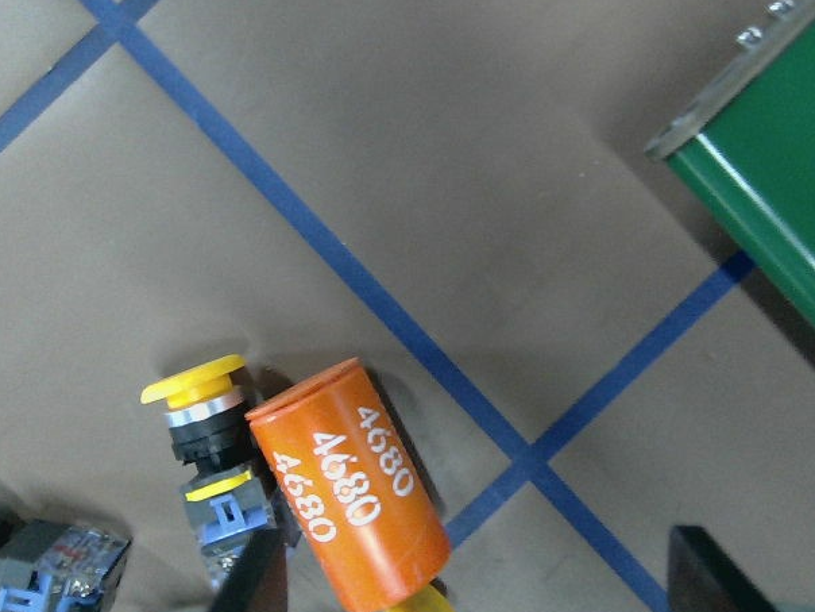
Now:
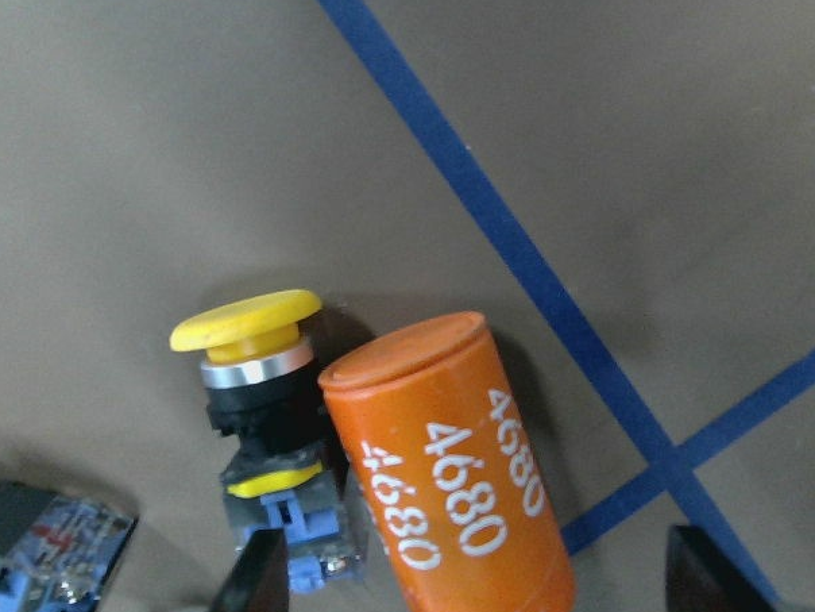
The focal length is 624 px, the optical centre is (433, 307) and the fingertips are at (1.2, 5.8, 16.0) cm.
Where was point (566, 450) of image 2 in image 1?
[448, 455]
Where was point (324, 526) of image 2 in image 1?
[257, 519]
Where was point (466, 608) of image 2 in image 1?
[360, 565]
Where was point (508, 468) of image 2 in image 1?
[378, 461]
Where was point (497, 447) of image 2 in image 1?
[368, 447]
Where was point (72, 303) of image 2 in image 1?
[74, 382]
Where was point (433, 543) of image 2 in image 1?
[329, 519]
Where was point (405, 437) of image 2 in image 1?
[300, 444]
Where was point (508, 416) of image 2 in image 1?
[376, 426]
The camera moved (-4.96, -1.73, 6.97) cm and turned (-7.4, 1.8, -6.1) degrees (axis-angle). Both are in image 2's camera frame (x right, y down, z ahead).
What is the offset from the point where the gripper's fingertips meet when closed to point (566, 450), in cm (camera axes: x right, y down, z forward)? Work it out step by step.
Match in image 1: (448, 455)
Lens distortion: small
Corrected for the turn = (448, 455) rotated by (7.4, -1.8, 6.1) degrees = (417, 372)
Shift in x = 417 - 566 = -149 px
Pixels from centre = 417 - 433 = -16 px
Depth = (focal length · move right - pixels from centre · move ahead) / shift = (624 · (-4.96) - (-16) · 6.97) / (-149) = (-3095.04 - (-111.52)) / (-149) = -2983.52 / (-149) = 20.0 cm
Right of the camera = (x - centre x) · depth / focal length = (566 - 433) · 20.0 / 624 = 4.3 cm
Down from the camera = (y - centre y) · depth / focal length = (450 - 307) · 20.0 / 624 = 4.6 cm
Offset = (right, down, depth) - fingertips = (4.3, 4.6, 20.0) - (1.2, 5.8, 16.0) = (3.1, -1.2, 4.0) cm
Between the fingers? no
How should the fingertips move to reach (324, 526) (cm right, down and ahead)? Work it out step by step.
Match in image 1: (257, 519)
Lens distortion: small
Corrected for the turn = (257, 519) rotated by (7.4, -1.8, 6.1) degrees = (225, 414)
Shift in y = 414 - 526 = -112 px
Pixels from centre = 414 - 307 = 107 px
Depth = (focal length · move down - pixels from centre · move ahead) / shift = (624 · (-1.73) - 107 · 6.97) / (-112) = (-1079.52 - 745.79) / (-112) = -1825.31 / (-112) = 16.3 cm
Right of the camera = (x - centre x) · depth / focal length = (324 - 433) · 16.3 / 624 = -2.8 cm
Down from the camera = (y - centre y) · depth / focal length = (526 - 307) · 16.3 / 624 = 5.7 cm
Offset = (right, down, depth) - fingertips = (-2.8, 5.7, 16.3) - (1.2, 5.8, 16.0) = (-4.0, -0.1, 0.3) cm
Between the fingers? maybe
